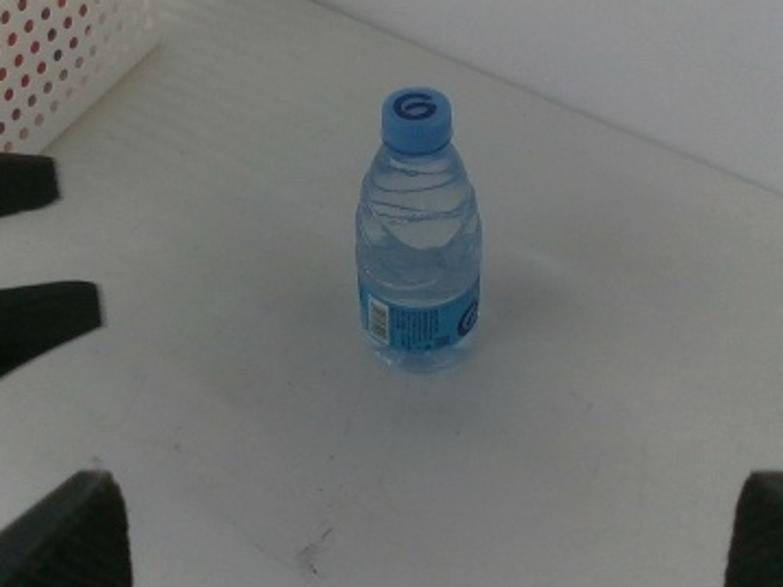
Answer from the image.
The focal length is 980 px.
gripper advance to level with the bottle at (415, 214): 339 mm
